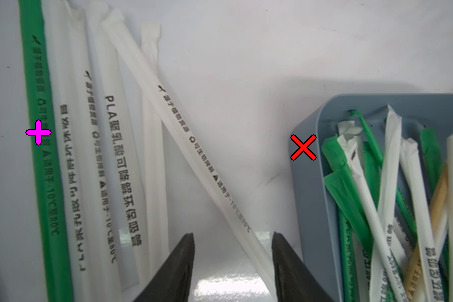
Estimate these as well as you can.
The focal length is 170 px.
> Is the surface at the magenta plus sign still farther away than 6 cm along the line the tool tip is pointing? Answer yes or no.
no
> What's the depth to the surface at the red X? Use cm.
about 11.7 cm
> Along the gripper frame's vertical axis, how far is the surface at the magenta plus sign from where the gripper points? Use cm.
5.1 cm up
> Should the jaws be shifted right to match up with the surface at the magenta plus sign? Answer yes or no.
no
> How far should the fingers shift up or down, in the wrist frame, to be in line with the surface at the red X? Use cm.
3.6 cm up
